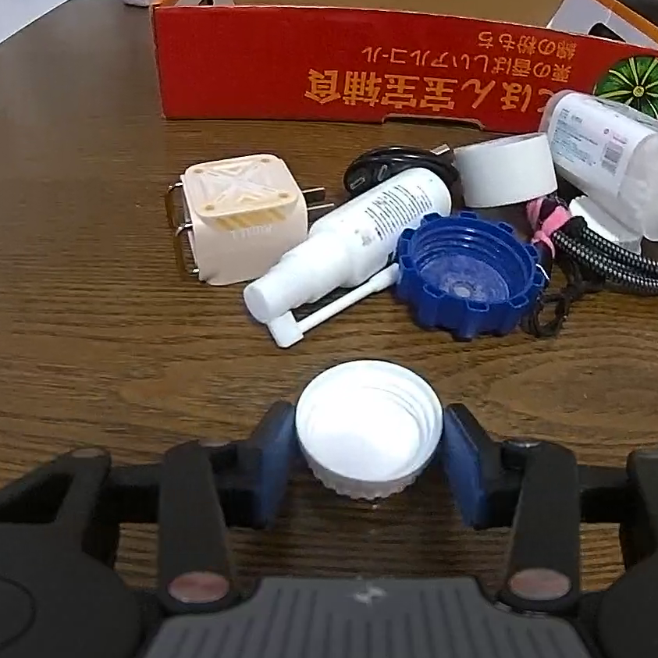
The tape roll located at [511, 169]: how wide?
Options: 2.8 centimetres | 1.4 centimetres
2.8 centimetres

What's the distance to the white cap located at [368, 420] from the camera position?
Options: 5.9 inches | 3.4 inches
5.9 inches

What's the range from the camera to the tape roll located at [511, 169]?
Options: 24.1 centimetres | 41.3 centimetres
24.1 centimetres

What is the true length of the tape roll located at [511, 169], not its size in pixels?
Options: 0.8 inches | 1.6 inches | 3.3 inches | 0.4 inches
1.6 inches

